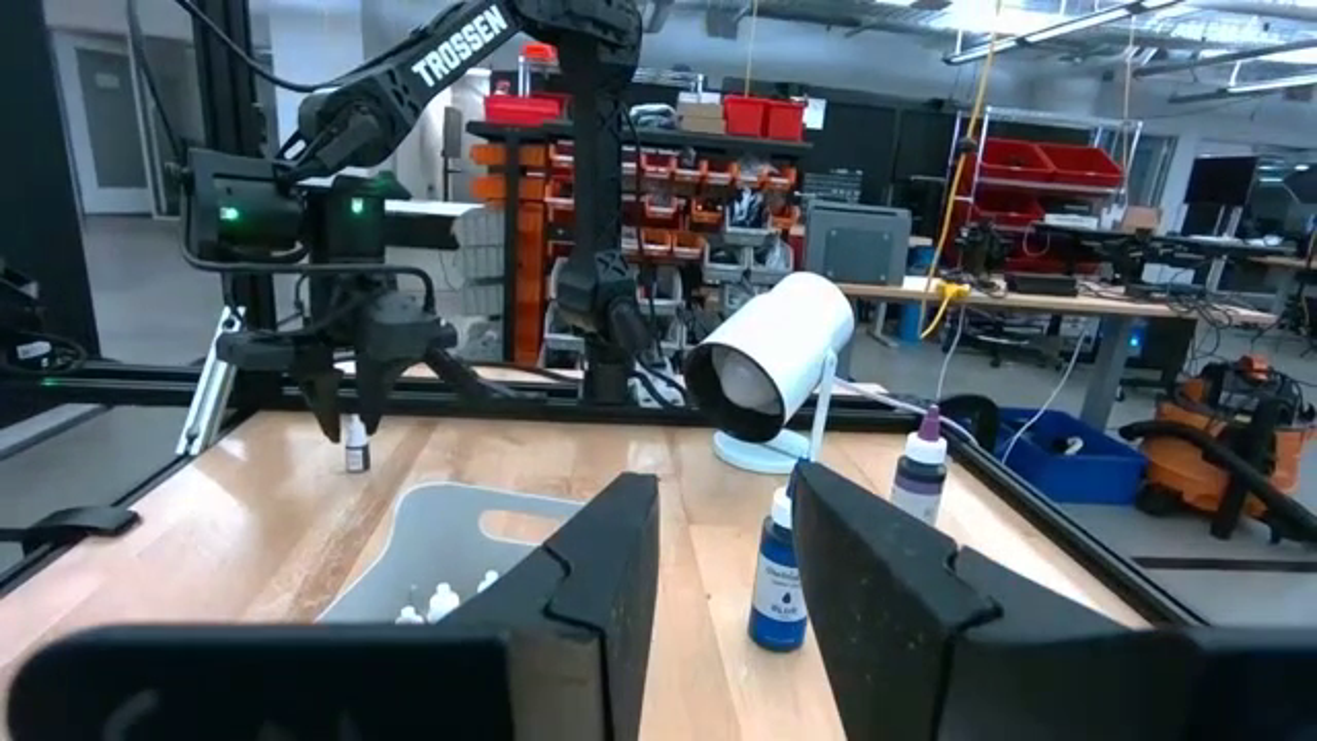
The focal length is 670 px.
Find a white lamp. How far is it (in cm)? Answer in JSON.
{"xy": [762, 363], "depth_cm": 52.9}
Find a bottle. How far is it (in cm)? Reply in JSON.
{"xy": [778, 618], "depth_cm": 37.1}
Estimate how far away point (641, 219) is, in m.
2.085
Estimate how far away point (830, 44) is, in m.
4.268
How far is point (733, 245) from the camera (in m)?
2.107
